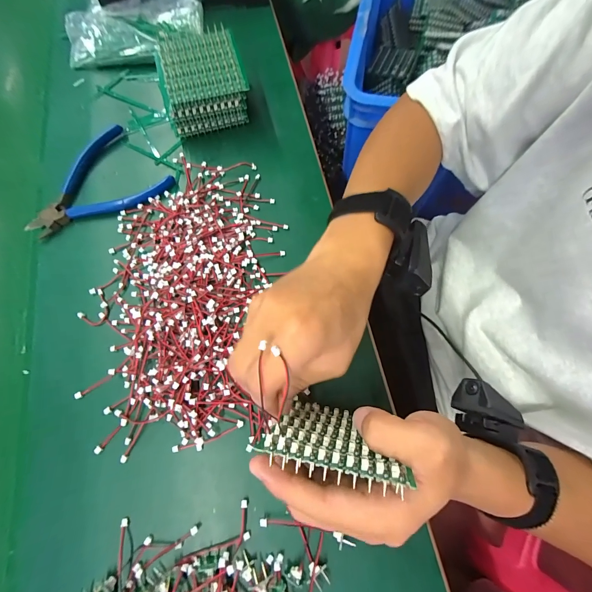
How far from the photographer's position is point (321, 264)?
0.205 m

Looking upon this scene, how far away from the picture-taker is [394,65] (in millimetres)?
653

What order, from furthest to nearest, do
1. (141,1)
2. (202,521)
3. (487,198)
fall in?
(141,1), (487,198), (202,521)

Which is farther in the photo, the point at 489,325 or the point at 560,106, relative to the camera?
the point at 489,325

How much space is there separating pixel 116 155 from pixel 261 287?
0.782 ft

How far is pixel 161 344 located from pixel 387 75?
72.8 centimetres

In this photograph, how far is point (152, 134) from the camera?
0.351 meters

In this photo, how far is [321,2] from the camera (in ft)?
2.603

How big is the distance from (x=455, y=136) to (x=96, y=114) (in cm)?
40.4

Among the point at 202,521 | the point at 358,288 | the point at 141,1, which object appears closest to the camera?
the point at 358,288

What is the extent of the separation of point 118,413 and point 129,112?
34.0 centimetres

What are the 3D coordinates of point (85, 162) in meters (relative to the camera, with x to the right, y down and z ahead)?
(-0.234, -0.149, 0.332)

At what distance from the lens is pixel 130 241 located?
299 mm

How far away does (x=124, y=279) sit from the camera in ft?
0.932

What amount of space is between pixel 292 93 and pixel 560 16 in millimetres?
257

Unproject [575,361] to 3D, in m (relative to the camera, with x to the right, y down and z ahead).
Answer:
(0.228, 0.053, 0.243)

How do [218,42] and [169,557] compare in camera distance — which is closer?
[169,557]

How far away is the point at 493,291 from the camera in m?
0.334

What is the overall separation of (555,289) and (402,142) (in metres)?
0.180

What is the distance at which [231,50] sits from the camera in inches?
12.32

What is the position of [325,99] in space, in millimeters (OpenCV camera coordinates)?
(66, -449, 681)

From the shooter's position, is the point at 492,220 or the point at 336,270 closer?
the point at 336,270

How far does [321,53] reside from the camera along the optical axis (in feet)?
3.222
